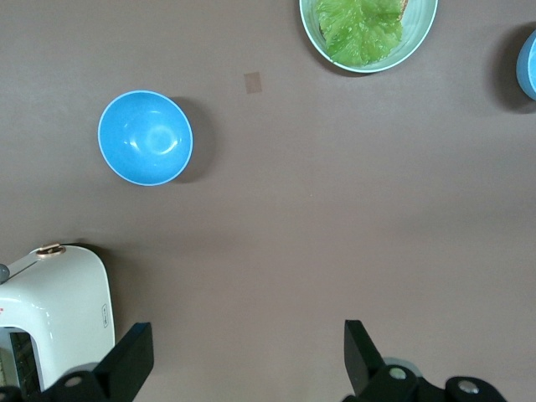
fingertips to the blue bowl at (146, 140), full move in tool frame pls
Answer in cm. left by 18.4, up by 13.2, forward by 35.3
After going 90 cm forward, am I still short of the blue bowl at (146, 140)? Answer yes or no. No
